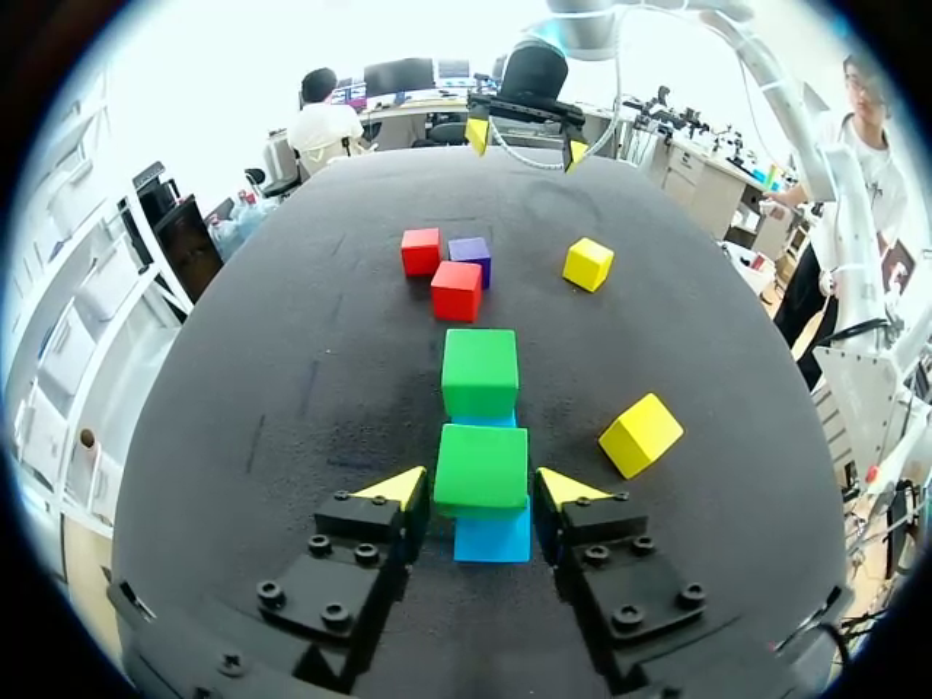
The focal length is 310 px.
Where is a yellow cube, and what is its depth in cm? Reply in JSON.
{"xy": [635, 440], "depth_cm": 13.3}
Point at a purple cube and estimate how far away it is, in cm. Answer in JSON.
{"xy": [471, 248], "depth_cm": 22.7}
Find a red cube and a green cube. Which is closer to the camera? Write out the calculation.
Red cube: pixel (457, 280), depth ~ 20.2 cm
Green cube: pixel (481, 357), depth ~ 12.5 cm
Compare the depths: 12.5 < 20.2
Answer: green cube
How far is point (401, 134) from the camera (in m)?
2.07
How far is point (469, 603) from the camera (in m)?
0.11
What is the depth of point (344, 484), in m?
0.14
